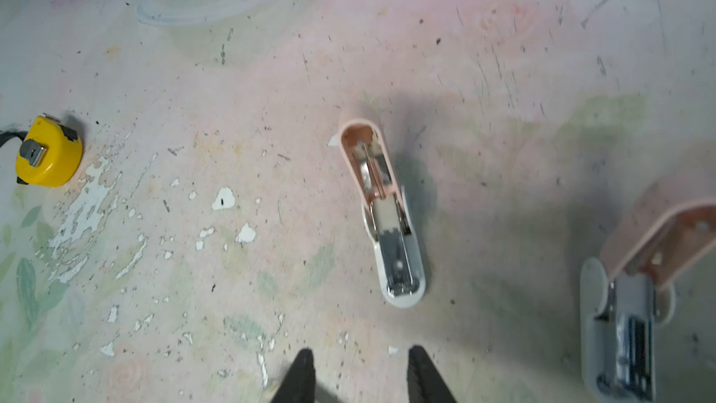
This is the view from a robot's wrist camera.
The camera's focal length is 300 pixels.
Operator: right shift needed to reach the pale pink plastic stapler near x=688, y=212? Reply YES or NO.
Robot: YES
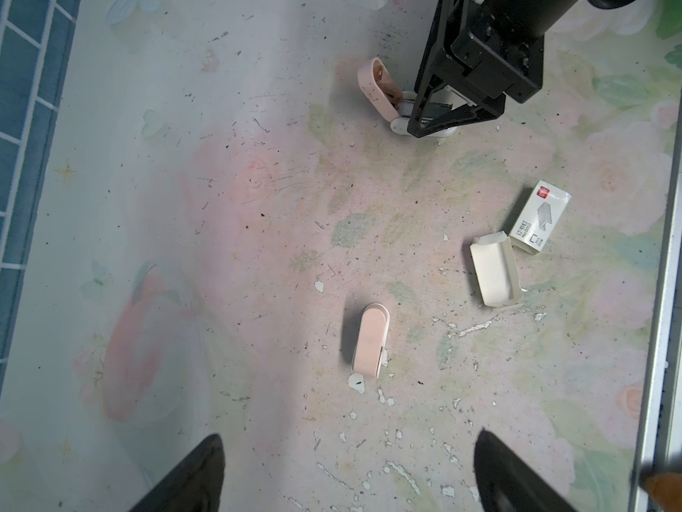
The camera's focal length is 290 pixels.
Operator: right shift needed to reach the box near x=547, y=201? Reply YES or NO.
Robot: YES
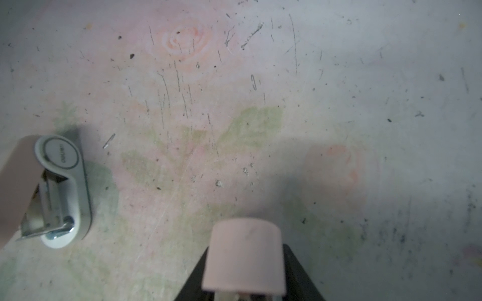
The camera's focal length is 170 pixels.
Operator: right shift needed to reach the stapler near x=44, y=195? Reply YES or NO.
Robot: NO
